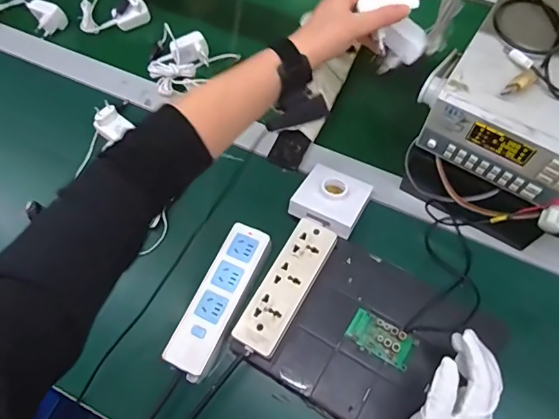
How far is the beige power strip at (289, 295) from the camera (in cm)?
54.3
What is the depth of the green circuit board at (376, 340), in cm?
52.1
